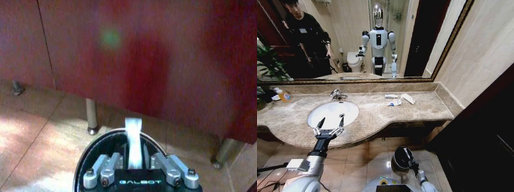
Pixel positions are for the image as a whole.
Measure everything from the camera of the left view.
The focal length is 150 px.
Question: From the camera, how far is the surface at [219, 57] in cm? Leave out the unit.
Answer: 41.0

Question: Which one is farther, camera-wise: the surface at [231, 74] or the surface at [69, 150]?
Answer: surface at [69, 150]

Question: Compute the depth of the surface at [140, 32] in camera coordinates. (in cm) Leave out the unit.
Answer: 42.4

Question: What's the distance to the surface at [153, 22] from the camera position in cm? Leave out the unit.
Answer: 40.6

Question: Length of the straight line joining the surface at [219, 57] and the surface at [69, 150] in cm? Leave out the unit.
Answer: 61.1

